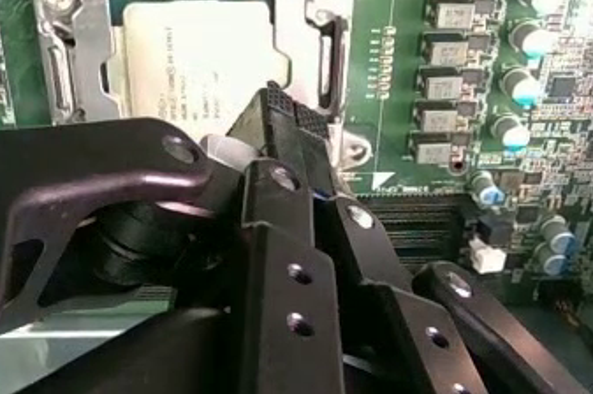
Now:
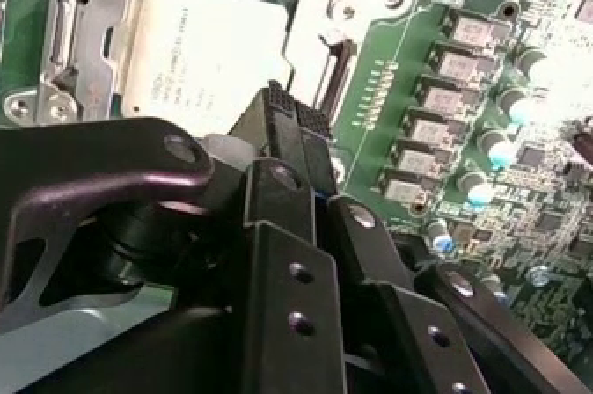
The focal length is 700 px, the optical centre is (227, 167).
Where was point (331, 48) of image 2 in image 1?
[322, 29]
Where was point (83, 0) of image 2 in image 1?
[71, 44]
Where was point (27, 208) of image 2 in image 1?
on the gripper
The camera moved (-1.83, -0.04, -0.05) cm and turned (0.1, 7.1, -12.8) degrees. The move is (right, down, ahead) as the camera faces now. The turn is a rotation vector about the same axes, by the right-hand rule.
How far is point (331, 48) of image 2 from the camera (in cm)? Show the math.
In image 1: (322, 29)
Lens distortion: small
With the camera's turn undone = (322, 29) rotated by (-0.1, -7.1, 12.8) degrees = (263, 46)
Parallax in x = 263 - 331 = -68 px
Pixels from centre = 263 - 227 = 36 px
Depth = (focal length · move right - pixels from centre · move ahead) / parallax = (700 · (-1.83) - 36 · (-0.05)) / (-68) = (-1281 - (-1.8)) / (-68) = -1279.2 / (-68) = 18.8 cm
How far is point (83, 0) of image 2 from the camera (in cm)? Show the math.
In image 1: (71, 44)
Lens distortion: small
With the camera's turn undone = (71, 44) rotated by (-0.1, -7.1, 12.8) degrees = (10, -1)
Parallax in x = 10 - 83 = -73 px
Pixels from centre = 10 - 227 = -217 px
Depth = (focal length · move right - pixels from centre · move ahead) / parallax = (700 · (-1.83) - (-217) · (-0.05)) / (-73) = (-1281 - 10.85) / (-73) = -1291.85 / (-73) = 17.7 cm
